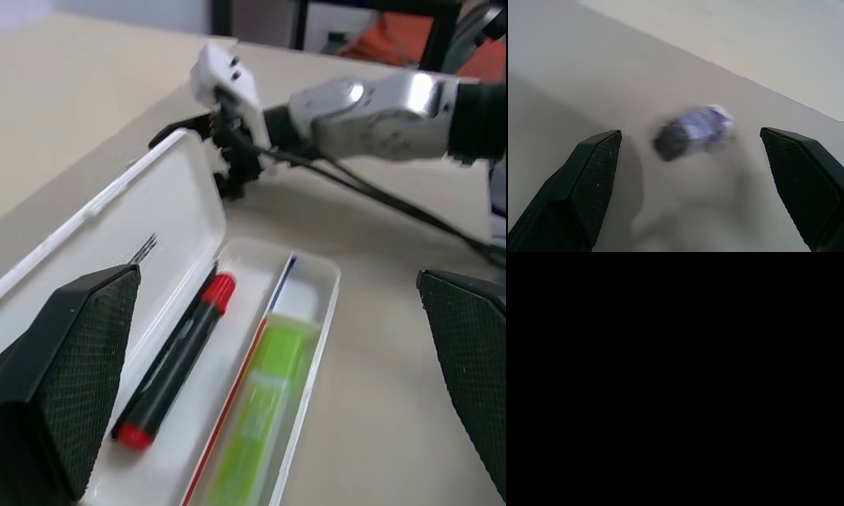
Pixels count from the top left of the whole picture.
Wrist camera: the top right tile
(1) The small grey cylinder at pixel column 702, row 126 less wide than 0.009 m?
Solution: no
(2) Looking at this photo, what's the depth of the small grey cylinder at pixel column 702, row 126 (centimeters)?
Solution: Estimated at 9.9 cm.
